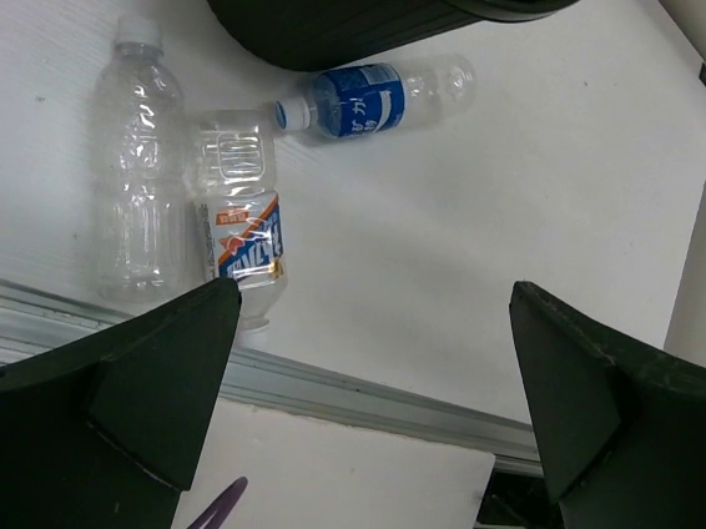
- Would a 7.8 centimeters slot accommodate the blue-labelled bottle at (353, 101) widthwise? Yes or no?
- Yes.
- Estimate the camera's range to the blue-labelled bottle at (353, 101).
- Approx. 43.4 centimeters.
